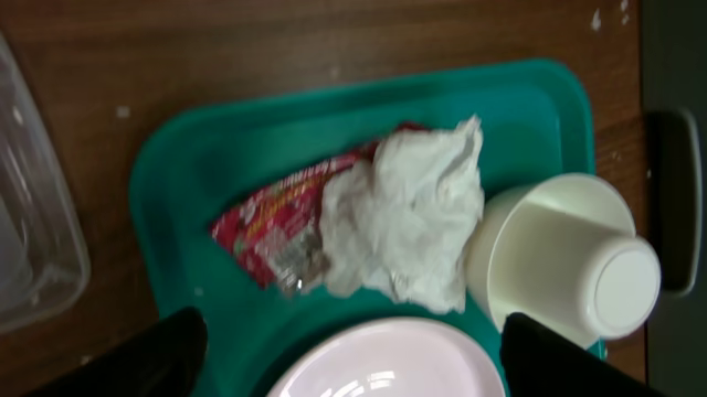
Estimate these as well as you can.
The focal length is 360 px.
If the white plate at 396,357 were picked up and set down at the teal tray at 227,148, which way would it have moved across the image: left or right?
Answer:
left
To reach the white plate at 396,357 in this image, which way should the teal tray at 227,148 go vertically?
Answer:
down
